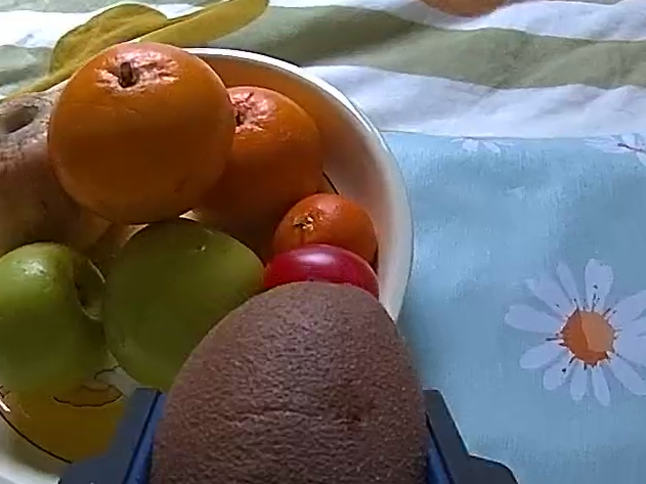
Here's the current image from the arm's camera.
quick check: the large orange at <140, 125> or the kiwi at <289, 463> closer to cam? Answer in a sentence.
Between the large orange at <140, 125> and the kiwi at <289, 463>, the one more in the foreground is the kiwi.
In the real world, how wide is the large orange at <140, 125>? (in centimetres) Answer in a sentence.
Side to side, the width of the large orange at <140, 125> is about 6 centimetres.
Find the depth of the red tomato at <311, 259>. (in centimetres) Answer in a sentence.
The range from the camera to the red tomato at <311, 259> is 19 centimetres.
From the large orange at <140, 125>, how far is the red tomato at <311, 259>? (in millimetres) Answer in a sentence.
The distance separating the large orange at <140, 125> and the red tomato at <311, 259> is roughly 64 millimetres.
